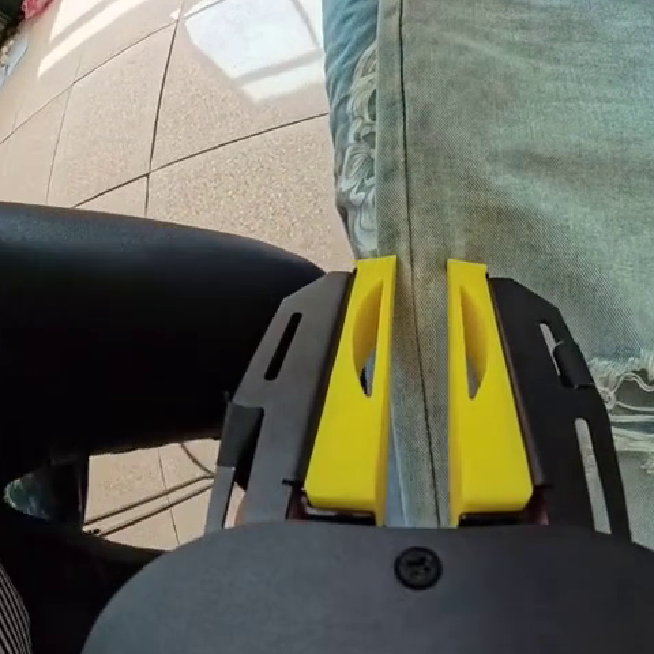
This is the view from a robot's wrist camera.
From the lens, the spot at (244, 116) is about 901 mm away.
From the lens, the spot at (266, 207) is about 837 mm away.
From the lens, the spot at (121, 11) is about 1158 mm away.
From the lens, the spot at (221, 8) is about 973 mm away.
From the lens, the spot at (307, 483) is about 68 mm away.
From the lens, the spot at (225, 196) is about 879 mm away.
